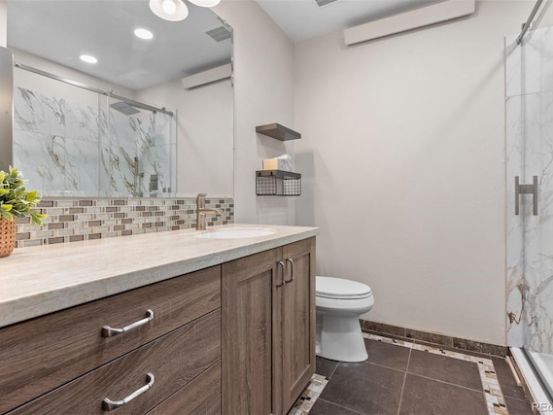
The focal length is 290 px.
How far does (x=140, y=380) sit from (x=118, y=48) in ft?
4.23

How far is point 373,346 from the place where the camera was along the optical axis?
203 centimetres

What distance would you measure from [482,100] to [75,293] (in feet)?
7.88

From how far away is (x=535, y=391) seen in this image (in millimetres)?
1407

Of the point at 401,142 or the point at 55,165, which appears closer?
the point at 55,165

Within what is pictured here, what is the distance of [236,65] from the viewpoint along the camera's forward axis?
1.90m

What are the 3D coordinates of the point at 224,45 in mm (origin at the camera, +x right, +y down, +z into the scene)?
(-316, -1003, 1775)

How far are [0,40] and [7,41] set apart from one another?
0.02 meters

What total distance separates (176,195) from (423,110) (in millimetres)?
1823

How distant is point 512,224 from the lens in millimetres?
1799

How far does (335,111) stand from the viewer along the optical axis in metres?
2.41

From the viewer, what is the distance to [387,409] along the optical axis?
1413mm

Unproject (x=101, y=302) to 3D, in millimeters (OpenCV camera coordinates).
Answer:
(-352, 192, 586)

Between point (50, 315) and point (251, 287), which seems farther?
point (251, 287)

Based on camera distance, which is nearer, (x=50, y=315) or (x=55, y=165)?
(x=50, y=315)

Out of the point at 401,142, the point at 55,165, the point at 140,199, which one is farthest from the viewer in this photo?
the point at 401,142

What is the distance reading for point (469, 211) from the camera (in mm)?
1937

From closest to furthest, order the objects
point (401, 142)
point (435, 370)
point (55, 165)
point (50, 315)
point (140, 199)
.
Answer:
point (50, 315)
point (55, 165)
point (140, 199)
point (435, 370)
point (401, 142)

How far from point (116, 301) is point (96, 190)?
0.72 m

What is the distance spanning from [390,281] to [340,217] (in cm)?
63

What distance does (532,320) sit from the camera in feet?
5.59

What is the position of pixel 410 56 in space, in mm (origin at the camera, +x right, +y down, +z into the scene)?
(1004, -1126, 2109)

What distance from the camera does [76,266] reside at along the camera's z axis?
26.7 inches
